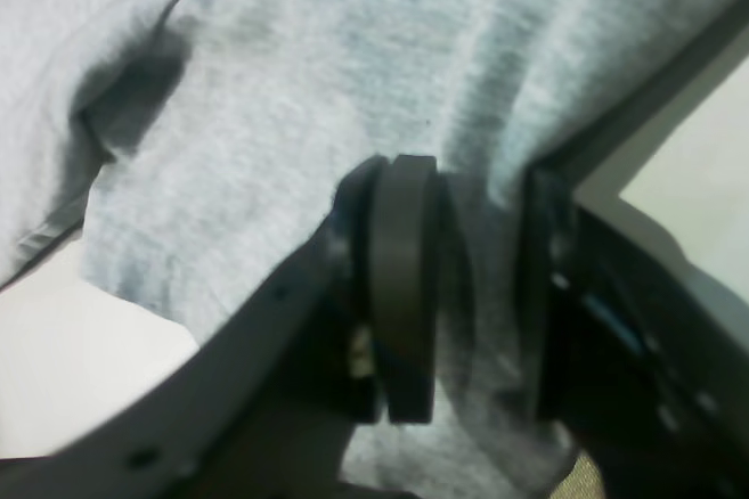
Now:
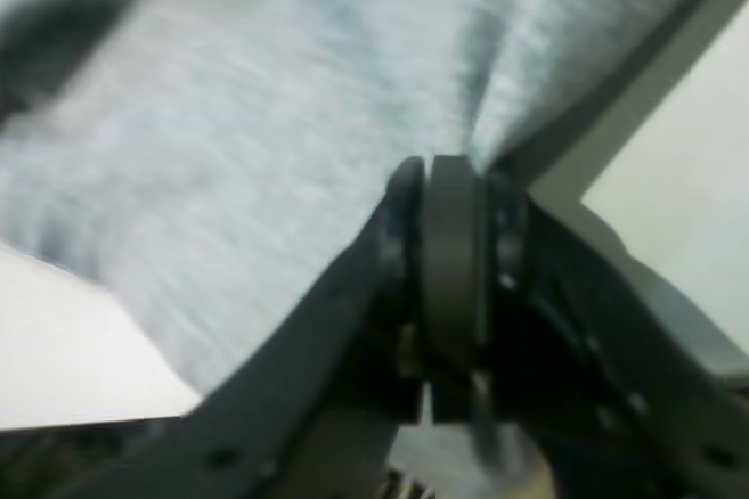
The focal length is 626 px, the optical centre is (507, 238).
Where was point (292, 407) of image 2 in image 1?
on the gripper
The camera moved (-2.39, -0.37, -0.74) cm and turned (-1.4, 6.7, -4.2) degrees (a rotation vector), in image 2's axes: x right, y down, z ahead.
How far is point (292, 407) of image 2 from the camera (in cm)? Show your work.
In image 1: it moves with the camera, so can't triangulate
Depth ≈ 6.4 cm
